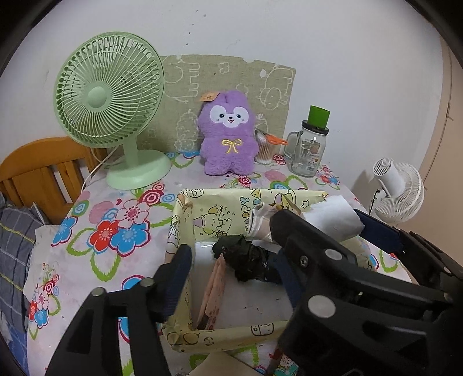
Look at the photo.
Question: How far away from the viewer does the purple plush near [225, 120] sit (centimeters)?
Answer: The purple plush near [225, 120] has a depth from the camera of 37.2 cm.

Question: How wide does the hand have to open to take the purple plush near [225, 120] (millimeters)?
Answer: The purple plush near [225, 120] measures 118 mm across.

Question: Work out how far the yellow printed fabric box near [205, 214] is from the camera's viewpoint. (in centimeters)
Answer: In this image, the depth of the yellow printed fabric box near [205, 214] is roughly 21.4 cm.

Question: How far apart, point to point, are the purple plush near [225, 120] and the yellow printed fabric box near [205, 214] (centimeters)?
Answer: The 3D distance between the purple plush near [225, 120] and the yellow printed fabric box near [205, 214] comes to 25.4 cm.

